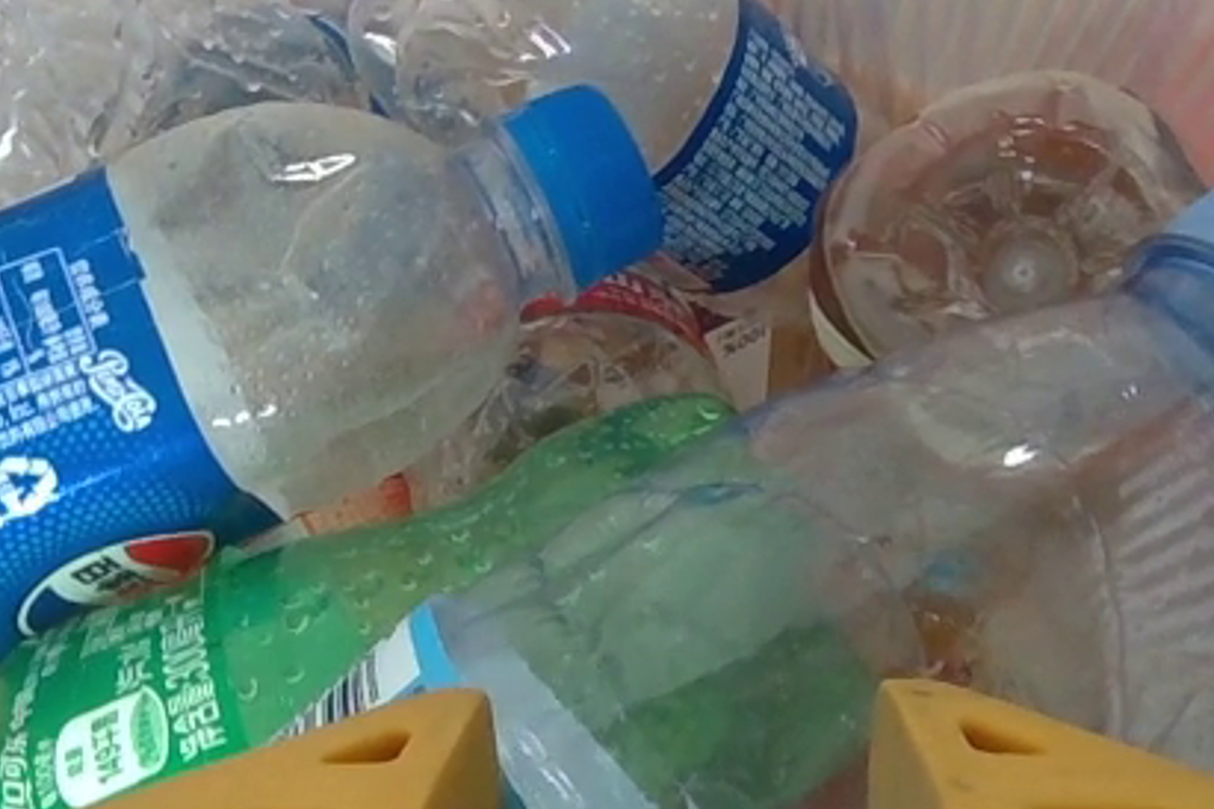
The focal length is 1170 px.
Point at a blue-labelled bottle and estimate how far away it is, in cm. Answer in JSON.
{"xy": [1, 426], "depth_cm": 13.9}
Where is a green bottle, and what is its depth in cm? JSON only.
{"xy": [184, 677], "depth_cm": 13.1}
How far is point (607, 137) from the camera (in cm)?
17.5
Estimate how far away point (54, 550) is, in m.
0.139
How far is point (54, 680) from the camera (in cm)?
13.4
